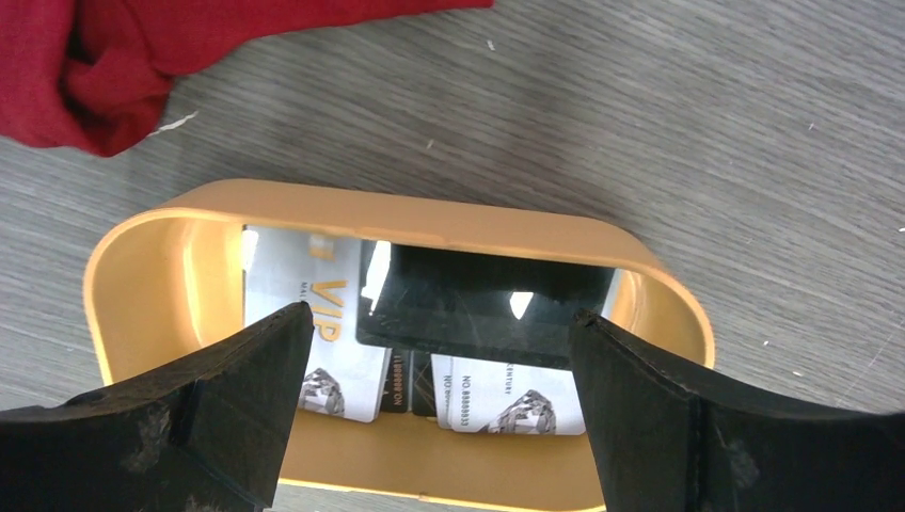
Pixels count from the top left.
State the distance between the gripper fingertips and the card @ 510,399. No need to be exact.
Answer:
2 inches
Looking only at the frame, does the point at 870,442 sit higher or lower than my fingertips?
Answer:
lower
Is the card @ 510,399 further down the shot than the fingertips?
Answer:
yes
